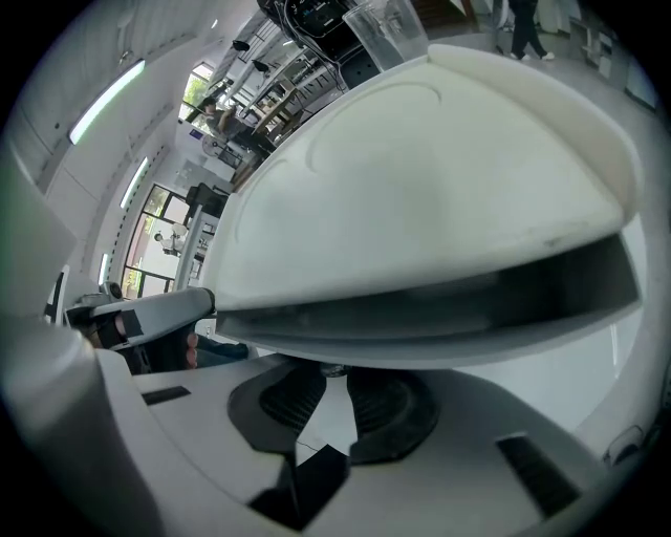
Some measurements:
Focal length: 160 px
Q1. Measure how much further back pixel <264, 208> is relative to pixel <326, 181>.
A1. 0.1 ft, approximately.

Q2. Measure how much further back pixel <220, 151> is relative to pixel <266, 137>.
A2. 4.8 ft, approximately.

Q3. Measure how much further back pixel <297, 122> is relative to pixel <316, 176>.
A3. 5.1 ft, approximately.

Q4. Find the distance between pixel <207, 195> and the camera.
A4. Maybe 6.6 ft.

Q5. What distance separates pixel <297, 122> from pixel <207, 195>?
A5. Straight line: 5.9 ft.

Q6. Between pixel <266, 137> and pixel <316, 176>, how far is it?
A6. Just about 11.1 ft.

